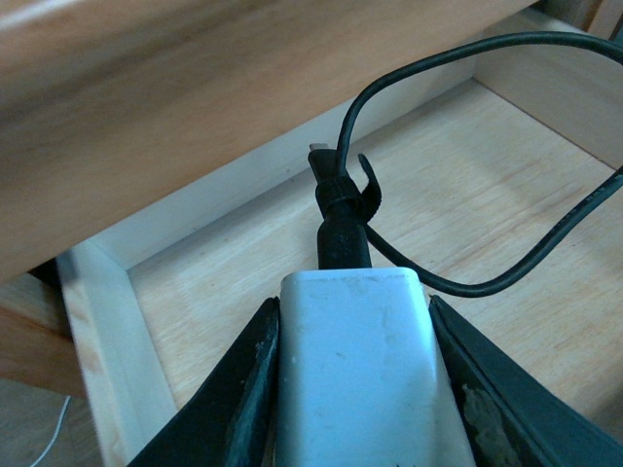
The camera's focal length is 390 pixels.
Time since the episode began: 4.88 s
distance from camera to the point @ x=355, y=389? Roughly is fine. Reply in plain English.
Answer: The camera is 3 inches from the point @ x=355, y=389.
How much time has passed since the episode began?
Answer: 4.88 seconds
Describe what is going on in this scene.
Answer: A gripper with dark fingers holds a pale, smooth object above an open wooden drawer. A dark cable with a strap around it is visible just beyond the gripper and loops off to the right.
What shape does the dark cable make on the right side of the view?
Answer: It curves in a wide, open loop.
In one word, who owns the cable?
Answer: Unknown
